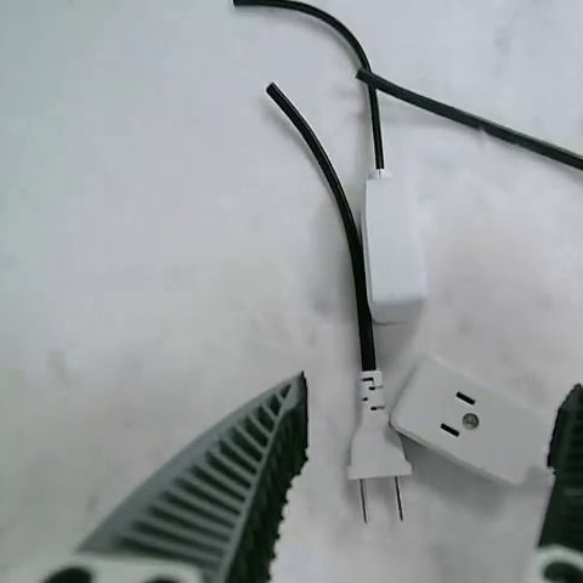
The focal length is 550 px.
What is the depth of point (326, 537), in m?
0.190
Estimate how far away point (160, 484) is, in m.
0.091
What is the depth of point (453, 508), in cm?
19.0
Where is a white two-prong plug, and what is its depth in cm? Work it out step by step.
Position in the image: (377, 443)
Edges: (349, 456), (399, 440)
Span in pixels = sqrt((399 - 349)^2 + (456 - 440)^2) = 52 px
True span: about 1.8 cm
Depth = focal length * true span / span in pixels = 550 * 1.8 / 52 = 19.0 cm
